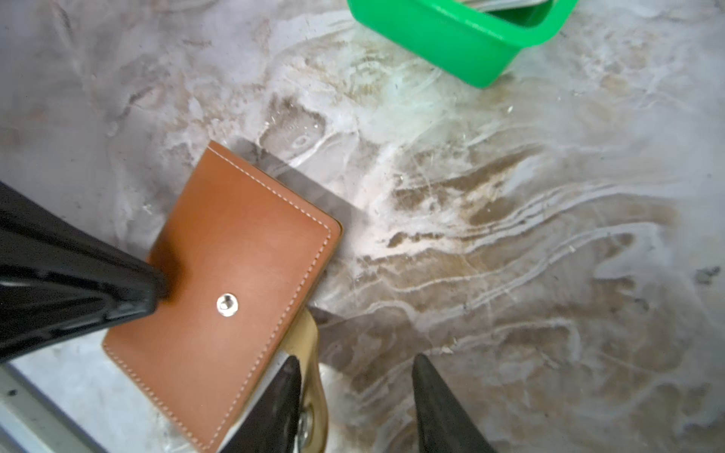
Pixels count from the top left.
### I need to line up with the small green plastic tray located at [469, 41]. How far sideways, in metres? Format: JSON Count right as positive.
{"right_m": 0.039}

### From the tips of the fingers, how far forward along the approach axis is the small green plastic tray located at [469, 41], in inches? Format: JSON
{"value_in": 1.8}

